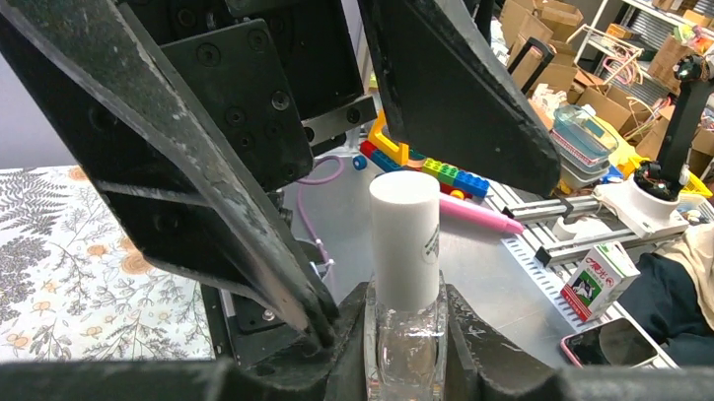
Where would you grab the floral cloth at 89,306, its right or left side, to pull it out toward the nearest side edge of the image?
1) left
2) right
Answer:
1
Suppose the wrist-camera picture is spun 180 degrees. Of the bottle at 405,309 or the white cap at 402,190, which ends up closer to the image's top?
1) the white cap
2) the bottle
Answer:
2
